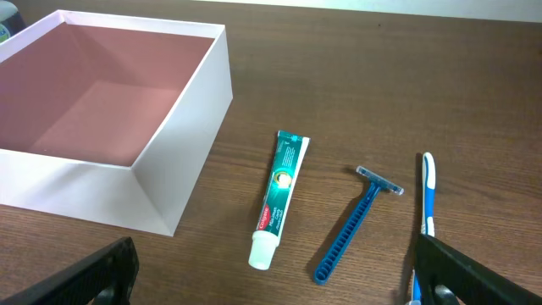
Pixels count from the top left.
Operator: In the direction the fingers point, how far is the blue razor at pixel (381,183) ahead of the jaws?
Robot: 14.7 cm.
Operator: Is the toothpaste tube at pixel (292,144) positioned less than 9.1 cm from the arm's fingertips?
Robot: No.
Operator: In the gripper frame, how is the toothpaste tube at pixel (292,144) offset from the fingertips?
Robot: 2.3 cm to the right / 4.0 cm down / 18.9 cm forward.
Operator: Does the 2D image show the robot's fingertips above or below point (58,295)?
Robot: Above.
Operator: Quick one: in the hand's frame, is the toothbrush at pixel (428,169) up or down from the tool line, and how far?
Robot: 5.4 cm down.
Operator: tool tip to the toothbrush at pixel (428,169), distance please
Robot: 23.0 cm.
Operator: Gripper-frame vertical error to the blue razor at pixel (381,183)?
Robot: 6.1 cm down.
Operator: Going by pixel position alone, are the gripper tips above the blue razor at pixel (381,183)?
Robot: No.
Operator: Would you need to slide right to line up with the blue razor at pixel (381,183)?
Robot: Yes.
